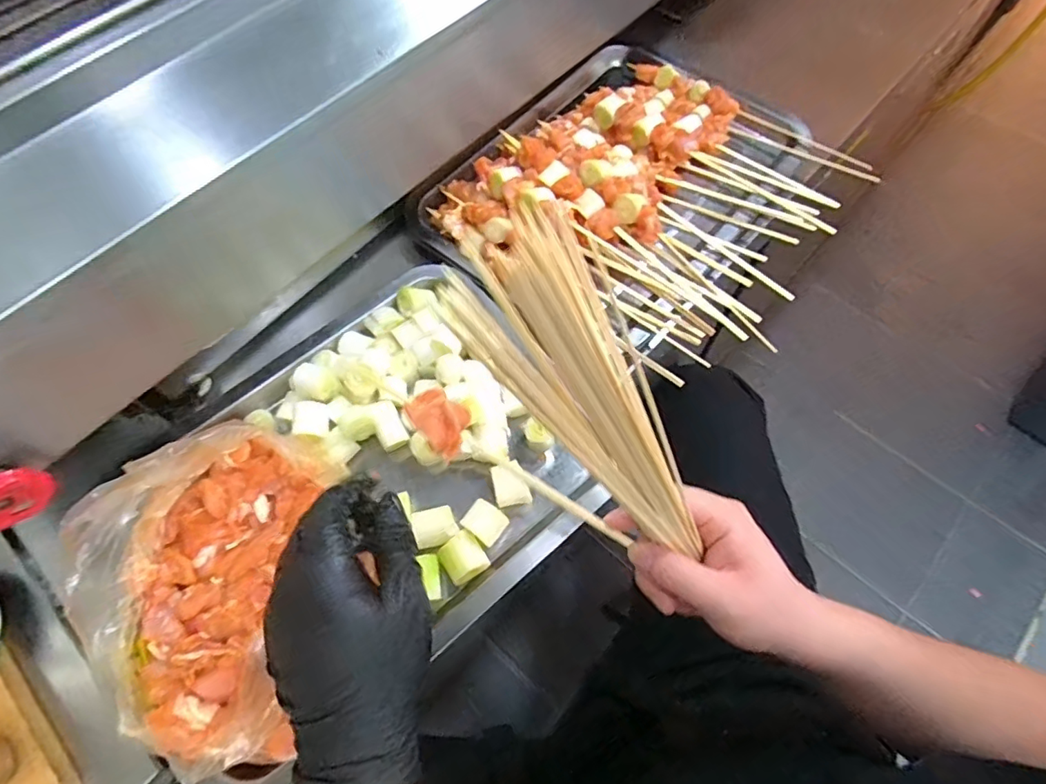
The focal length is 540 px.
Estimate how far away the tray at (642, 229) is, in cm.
50.4
